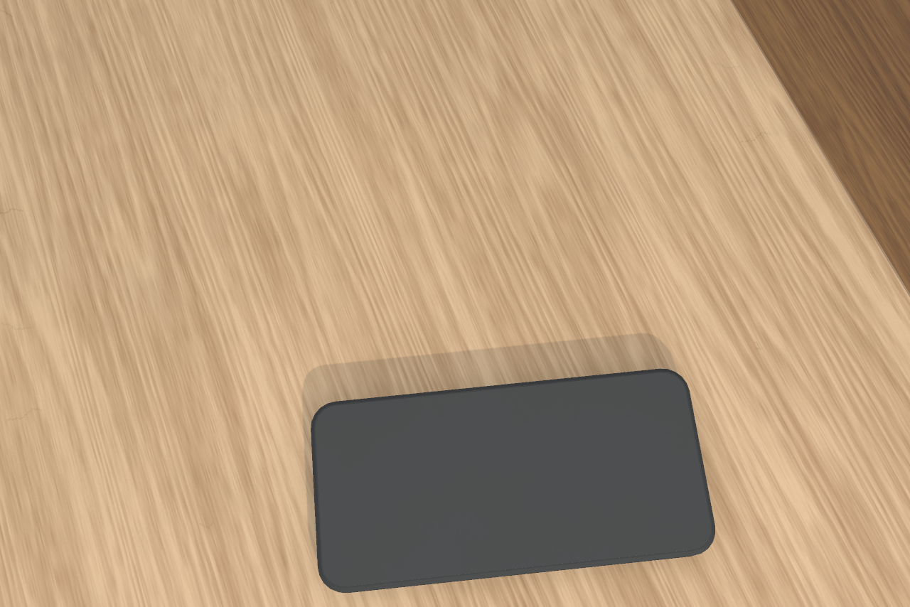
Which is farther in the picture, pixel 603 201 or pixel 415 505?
pixel 603 201

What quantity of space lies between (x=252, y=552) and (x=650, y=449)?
0.494 ft

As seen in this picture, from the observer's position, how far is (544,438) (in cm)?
34.0

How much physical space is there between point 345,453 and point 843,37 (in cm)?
131.8

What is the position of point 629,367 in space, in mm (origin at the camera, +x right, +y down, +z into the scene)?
(68, 25, 356)

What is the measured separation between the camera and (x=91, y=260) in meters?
0.373

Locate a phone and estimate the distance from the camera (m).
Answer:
[507,480], 0.335 m

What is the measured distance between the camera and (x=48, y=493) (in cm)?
34.3

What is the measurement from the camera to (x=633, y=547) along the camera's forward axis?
326 mm

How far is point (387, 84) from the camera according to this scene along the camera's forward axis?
399 millimetres

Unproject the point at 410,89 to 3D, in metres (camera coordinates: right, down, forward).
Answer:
(-0.019, -0.093, 0.398)

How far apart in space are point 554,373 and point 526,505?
0.053 m

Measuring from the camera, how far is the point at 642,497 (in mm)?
332

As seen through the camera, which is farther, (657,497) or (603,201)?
(603,201)

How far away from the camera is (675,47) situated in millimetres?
404

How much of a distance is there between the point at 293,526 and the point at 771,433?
0.182 meters

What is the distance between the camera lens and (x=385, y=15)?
0.411 m
